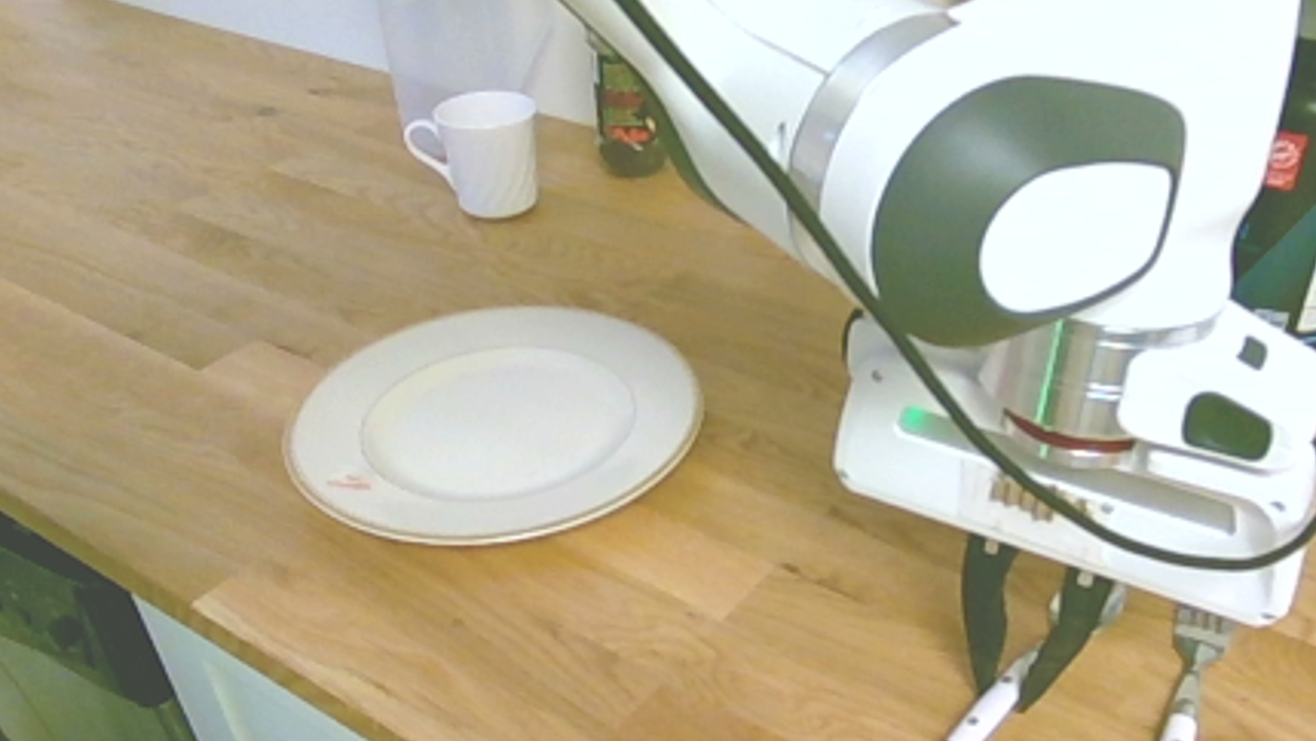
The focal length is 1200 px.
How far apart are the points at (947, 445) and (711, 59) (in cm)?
18.8
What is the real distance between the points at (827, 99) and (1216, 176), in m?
0.130
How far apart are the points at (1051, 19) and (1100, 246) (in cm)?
6.6
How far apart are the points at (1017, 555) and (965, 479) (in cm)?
5.1
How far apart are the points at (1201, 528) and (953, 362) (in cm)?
11.6
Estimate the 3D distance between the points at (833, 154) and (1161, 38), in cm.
10.2
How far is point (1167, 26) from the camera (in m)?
0.353
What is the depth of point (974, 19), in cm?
35.0
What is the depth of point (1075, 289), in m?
0.362
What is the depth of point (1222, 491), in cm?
45.1
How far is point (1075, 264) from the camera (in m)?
0.356
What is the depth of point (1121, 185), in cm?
34.6
